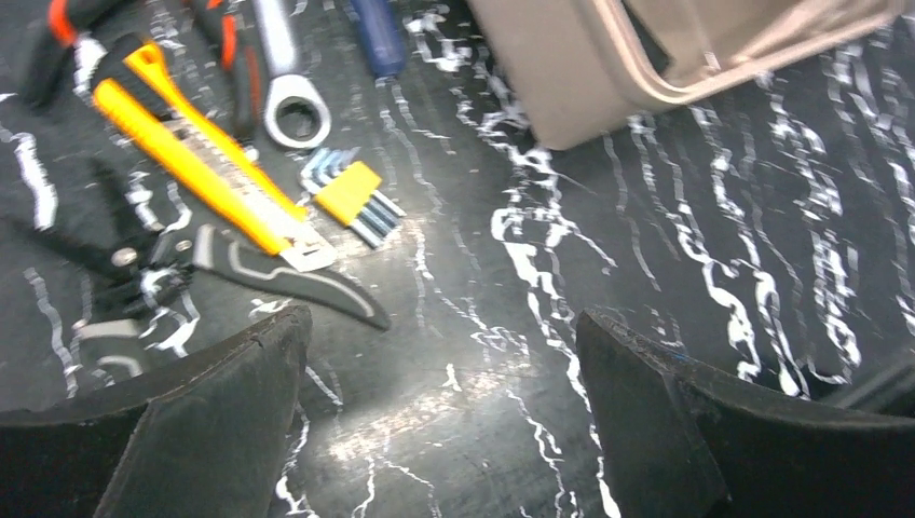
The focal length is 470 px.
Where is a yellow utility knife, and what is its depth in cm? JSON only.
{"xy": [138, 97], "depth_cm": 21.5}
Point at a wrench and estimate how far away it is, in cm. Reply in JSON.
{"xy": [290, 89], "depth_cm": 24.8}
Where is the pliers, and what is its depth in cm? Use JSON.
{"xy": [32, 72], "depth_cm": 21.3}
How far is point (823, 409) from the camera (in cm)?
7.3
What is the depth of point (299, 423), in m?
0.234
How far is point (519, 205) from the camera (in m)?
0.295
